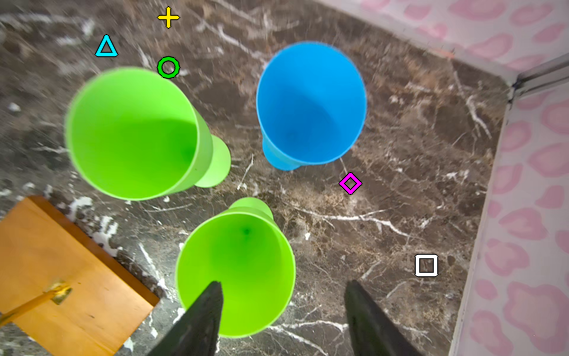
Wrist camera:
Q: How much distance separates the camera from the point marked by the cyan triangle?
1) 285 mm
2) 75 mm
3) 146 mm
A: 1
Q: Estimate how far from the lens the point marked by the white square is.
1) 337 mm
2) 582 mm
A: 1
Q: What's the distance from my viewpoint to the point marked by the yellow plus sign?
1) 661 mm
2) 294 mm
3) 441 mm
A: 2
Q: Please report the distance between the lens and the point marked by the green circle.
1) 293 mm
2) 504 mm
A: 1
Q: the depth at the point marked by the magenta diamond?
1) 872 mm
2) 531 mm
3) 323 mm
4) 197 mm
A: 3
